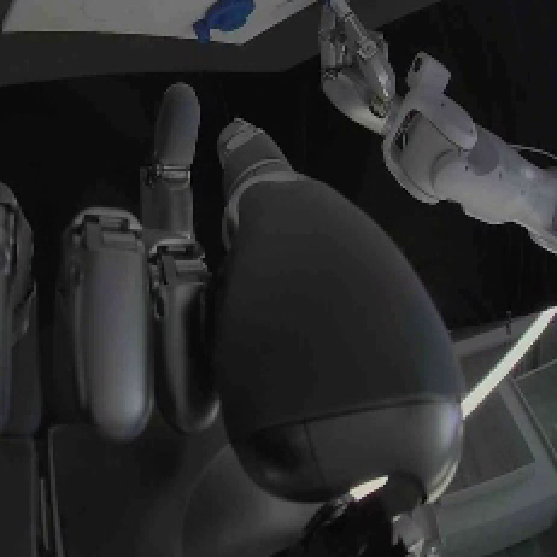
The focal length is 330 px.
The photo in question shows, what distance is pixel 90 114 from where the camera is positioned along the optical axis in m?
0.355

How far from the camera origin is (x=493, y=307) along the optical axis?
128.4 cm

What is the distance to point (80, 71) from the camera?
12.61 inches

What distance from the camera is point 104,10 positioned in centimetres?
21.9

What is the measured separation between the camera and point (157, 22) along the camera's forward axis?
0.290 m

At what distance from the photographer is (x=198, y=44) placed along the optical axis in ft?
1.361

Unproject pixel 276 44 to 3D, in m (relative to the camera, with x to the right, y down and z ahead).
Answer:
(0.007, -0.363, 0.565)

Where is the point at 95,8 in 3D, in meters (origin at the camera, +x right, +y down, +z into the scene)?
(-0.156, -0.186, 0.207)

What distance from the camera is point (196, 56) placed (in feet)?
1.514

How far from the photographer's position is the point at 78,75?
32.9 centimetres

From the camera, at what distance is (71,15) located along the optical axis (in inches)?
7.80
